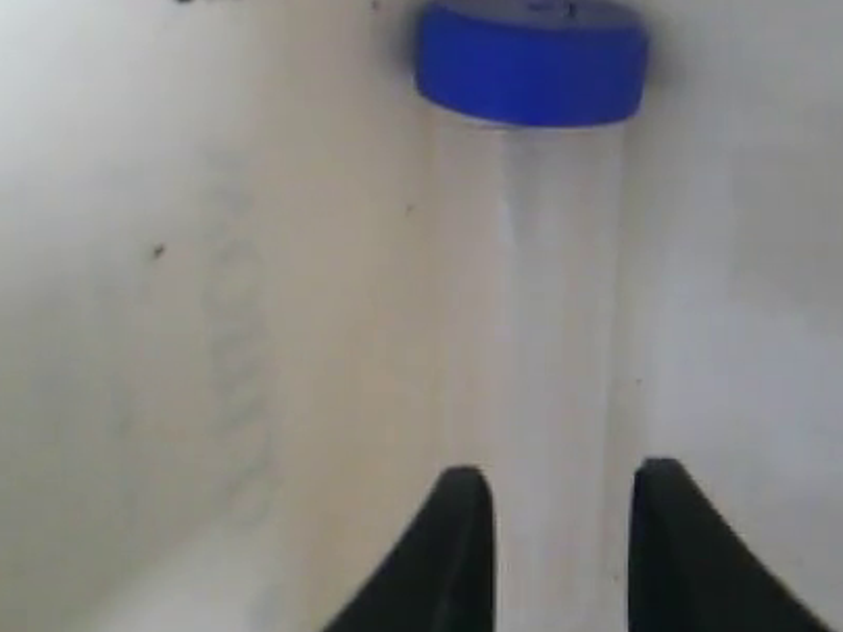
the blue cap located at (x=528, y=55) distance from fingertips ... 2.5 in
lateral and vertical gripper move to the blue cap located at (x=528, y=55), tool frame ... left: 0.1 in, up: 2.0 in
